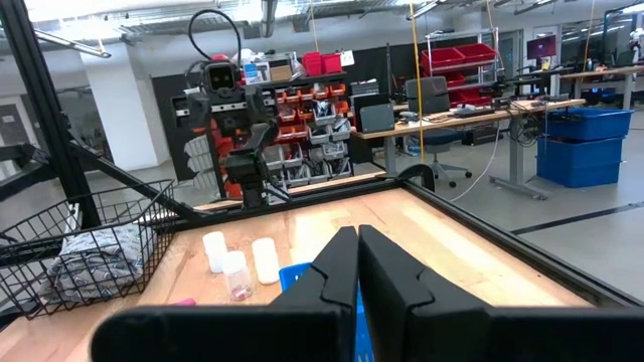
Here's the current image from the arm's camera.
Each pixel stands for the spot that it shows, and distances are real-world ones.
The spot at <200, 270> lies at a distance from the spot at <530, 104> of about 2.78 m.
As for the spot at <200, 270> and the spot at <166, 47>, the farther away is the spot at <166, 47>.
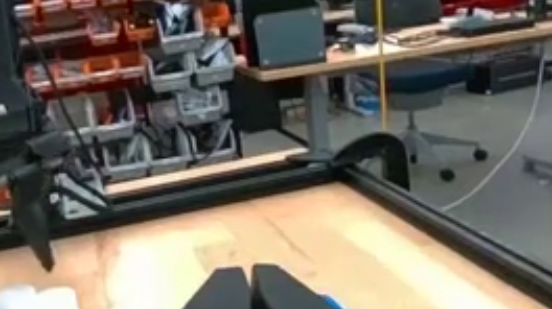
The spot at <544, 168> lies at a distance from the spot at <475, 195> of about 0.35 m.
As for the spot at <47, 21> and the spot at <362, 21>, the farther away is the spot at <362, 21>.
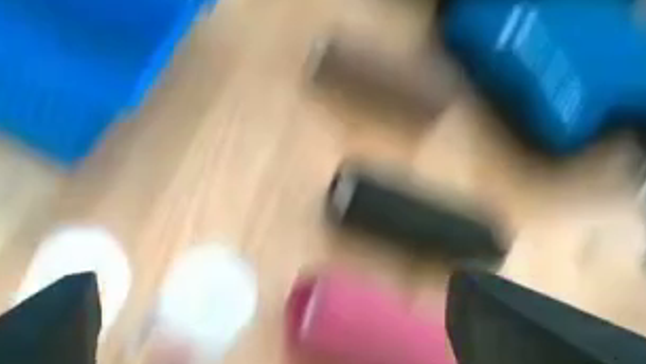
The spot at <306, 94> lies at a distance from the spot at <511, 3> of about 0.24 m.
As for the spot at <312, 1> and the spot at <126, 153>, the farther away is the spot at <312, 1>.
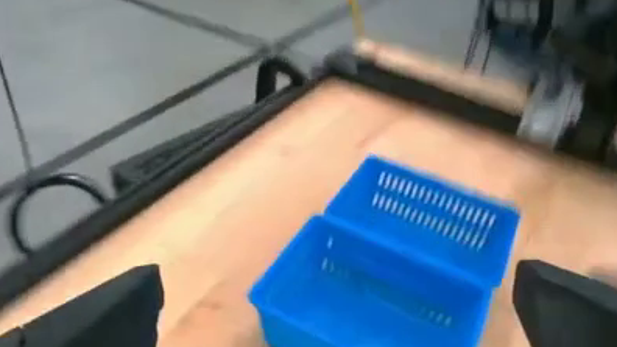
The spot at <357, 153> lies at a distance from the spot at <78, 120> of about 1.85 m.
As for the spot at <53, 201> and the spot at <357, 153>, the farther away is the spot at <53, 201>.
